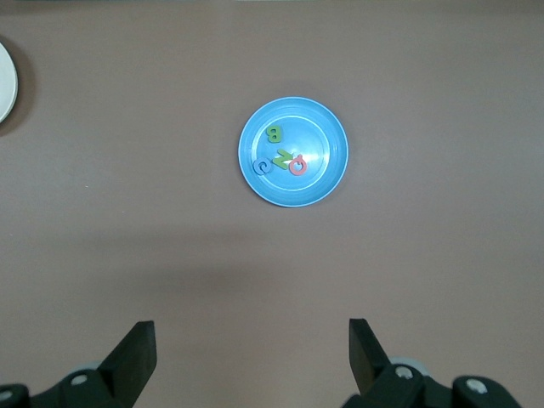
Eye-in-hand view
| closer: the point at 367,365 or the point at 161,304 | point at 367,365 |
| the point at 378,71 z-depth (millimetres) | 611 |
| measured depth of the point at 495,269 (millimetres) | 631 |
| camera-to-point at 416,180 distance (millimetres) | 621 |
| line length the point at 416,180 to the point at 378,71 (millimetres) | 216 |
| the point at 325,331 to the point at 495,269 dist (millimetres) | 348 |
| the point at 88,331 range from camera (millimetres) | 631 |
